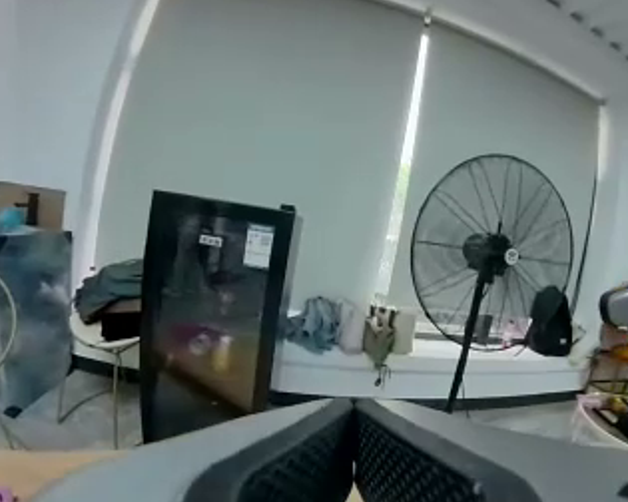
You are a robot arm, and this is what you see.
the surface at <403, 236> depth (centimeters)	182
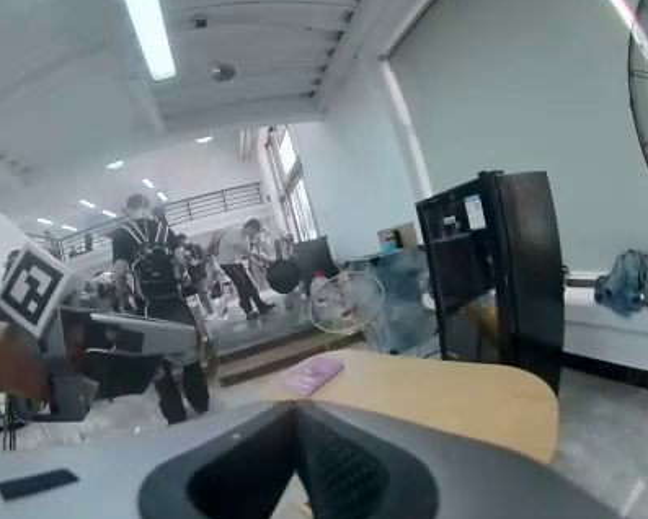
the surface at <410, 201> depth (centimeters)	209
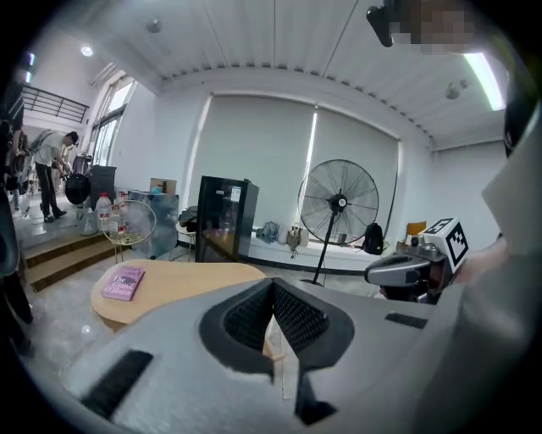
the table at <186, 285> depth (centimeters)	57
